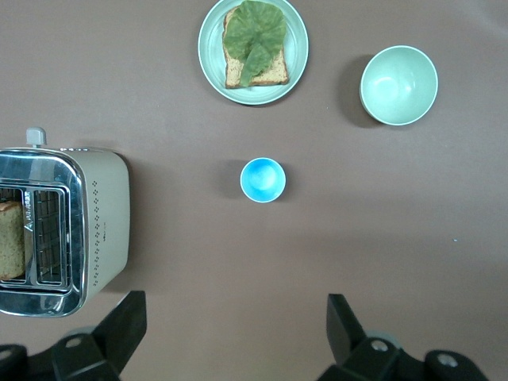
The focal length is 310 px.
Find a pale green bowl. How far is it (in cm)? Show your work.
Location: (399, 78)
Opposite edges: (398, 45), (398, 125)
Apparent span = 125 - 45 = 80 px
Real span ≈ 13.5 cm
Distance = focal length × real span / apparent span = 310 × 13.5 / 80 = 52.3 cm
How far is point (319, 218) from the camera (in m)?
0.618
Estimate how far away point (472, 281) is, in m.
0.638
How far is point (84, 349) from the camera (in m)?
0.101
